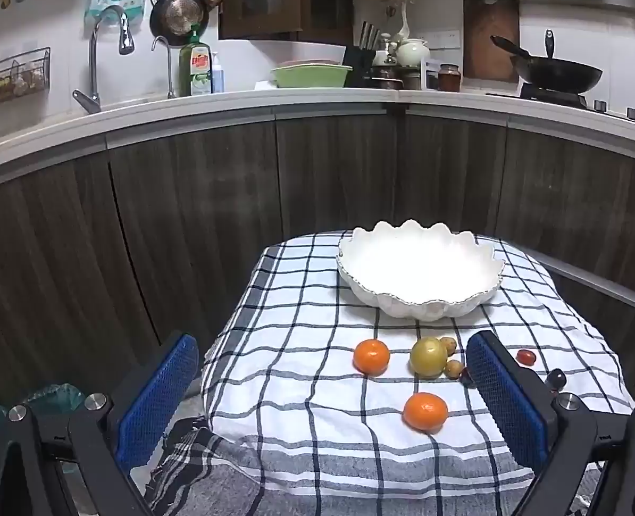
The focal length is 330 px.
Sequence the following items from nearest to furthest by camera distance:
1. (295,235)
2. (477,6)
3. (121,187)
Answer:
(121,187), (295,235), (477,6)

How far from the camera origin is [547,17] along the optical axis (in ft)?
2.531

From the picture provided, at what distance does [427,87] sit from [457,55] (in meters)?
0.234

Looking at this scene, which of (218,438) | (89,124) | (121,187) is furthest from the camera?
(121,187)

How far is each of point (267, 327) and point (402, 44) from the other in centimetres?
134.3

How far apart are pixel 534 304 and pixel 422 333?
0.219 metres

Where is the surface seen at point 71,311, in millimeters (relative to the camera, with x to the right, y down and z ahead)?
(-553, 129, 576)

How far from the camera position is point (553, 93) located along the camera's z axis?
68.1 cm

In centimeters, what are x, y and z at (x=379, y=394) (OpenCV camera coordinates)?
(7.0, 15.8, 34.9)

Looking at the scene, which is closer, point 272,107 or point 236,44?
point 272,107

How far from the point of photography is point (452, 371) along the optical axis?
355mm

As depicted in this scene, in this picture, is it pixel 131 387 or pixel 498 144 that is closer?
pixel 131 387

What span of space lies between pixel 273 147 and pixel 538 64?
79.5 cm

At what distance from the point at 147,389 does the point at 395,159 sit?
1.060 m

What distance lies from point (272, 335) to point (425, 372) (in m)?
0.213

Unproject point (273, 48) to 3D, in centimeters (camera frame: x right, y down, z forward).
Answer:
(-19.6, -87.1, 115.7)

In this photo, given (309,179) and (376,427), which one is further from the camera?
(309,179)

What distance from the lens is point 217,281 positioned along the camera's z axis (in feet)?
2.598

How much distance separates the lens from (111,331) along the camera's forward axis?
0.654 meters

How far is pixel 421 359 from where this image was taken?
14.15 inches

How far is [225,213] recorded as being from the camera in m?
0.741

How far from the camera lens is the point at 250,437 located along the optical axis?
294 mm

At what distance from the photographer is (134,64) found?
0.855m
